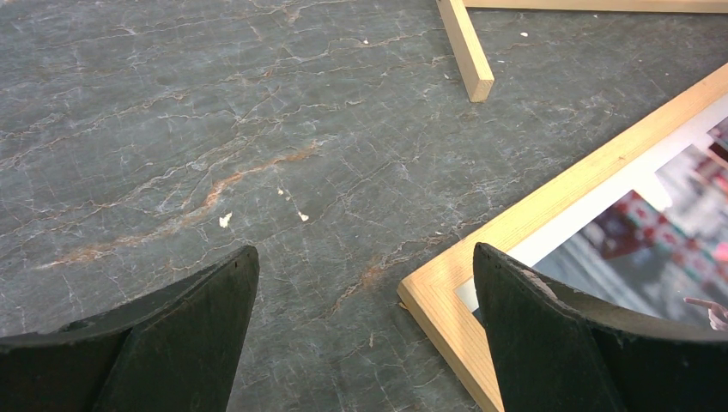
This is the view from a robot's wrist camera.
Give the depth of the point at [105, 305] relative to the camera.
195 mm
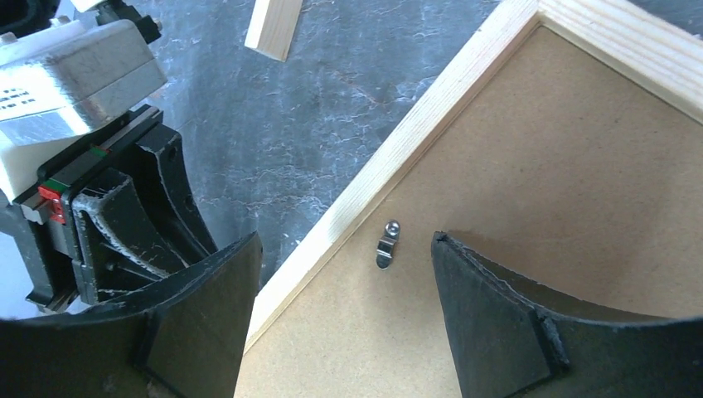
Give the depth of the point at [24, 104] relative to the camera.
107 mm
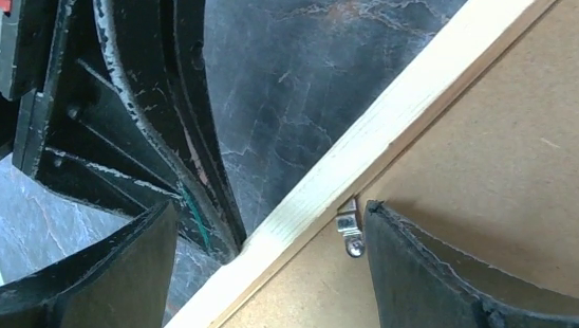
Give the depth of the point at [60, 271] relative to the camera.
88 mm
